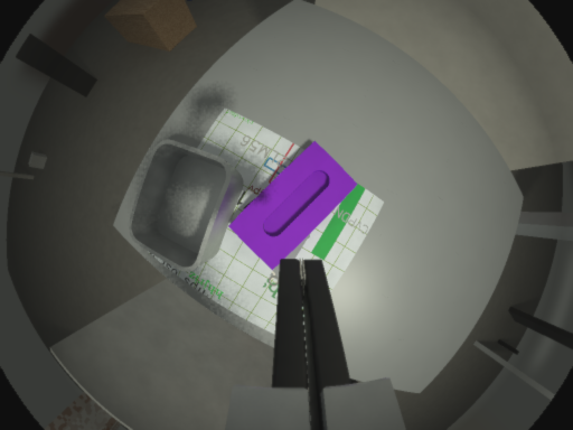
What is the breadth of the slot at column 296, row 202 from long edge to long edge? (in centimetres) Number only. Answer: 2.6
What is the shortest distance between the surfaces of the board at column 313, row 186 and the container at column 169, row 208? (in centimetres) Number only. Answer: 0.4
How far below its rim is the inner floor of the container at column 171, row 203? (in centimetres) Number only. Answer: 5.9
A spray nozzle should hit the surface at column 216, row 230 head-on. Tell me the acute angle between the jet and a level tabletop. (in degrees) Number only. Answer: 1
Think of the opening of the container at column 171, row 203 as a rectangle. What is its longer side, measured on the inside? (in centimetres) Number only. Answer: 12.3
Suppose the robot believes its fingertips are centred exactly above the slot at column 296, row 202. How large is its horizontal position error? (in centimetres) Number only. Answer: 4.9
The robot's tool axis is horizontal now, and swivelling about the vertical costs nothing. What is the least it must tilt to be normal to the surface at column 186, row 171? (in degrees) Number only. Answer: 90
